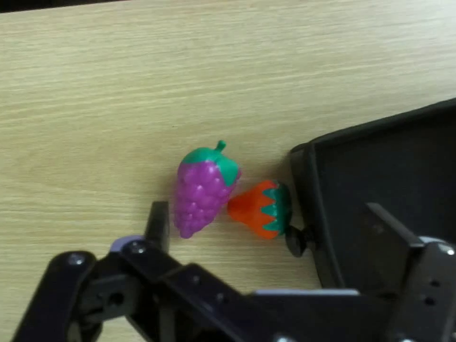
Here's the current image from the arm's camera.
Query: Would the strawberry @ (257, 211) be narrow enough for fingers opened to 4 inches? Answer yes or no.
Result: Yes
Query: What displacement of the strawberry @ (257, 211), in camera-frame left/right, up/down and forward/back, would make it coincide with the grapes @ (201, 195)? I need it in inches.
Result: Left: 1.6 inches, then up: 0.5 inches, then back: 0.6 inches
